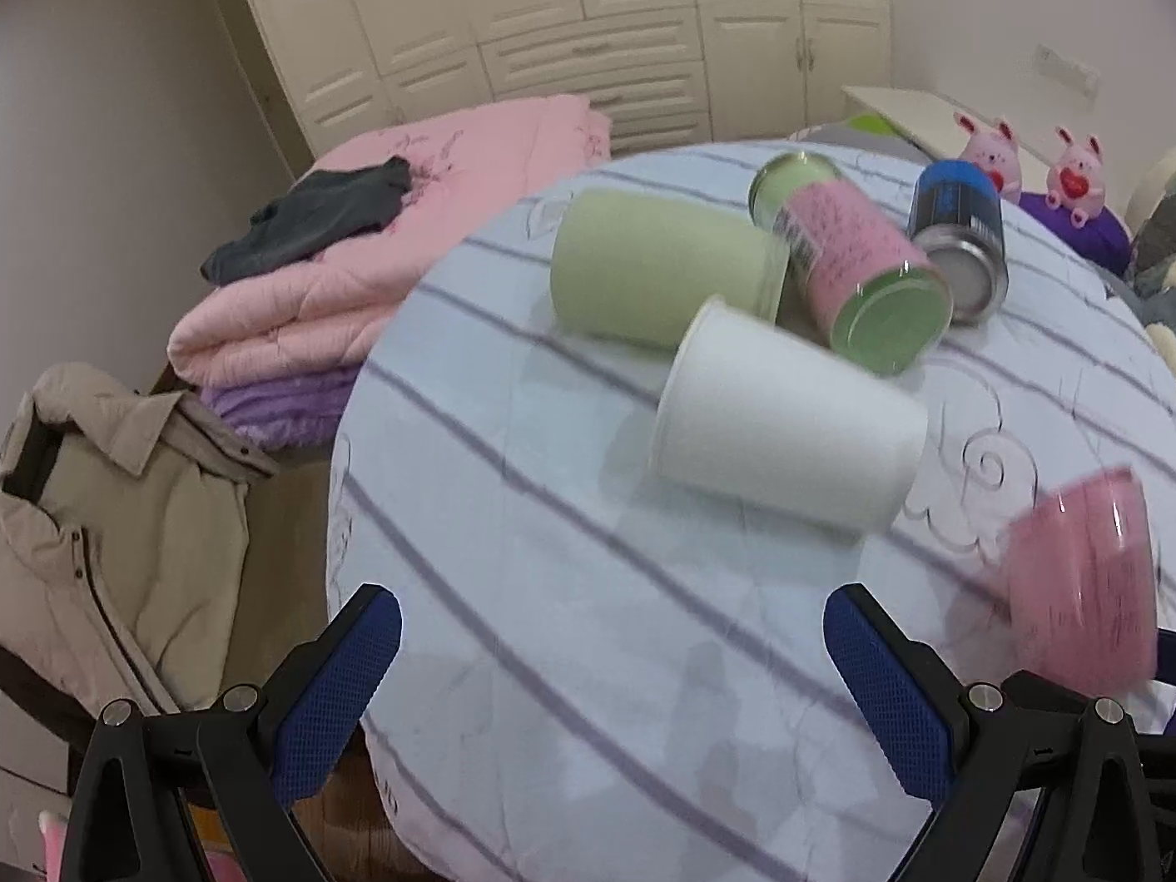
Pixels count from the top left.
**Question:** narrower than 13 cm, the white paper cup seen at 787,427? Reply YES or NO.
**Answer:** YES.

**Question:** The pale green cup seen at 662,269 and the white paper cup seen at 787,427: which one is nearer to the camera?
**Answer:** white paper cup

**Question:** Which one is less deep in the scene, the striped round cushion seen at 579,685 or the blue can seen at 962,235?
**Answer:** striped round cushion

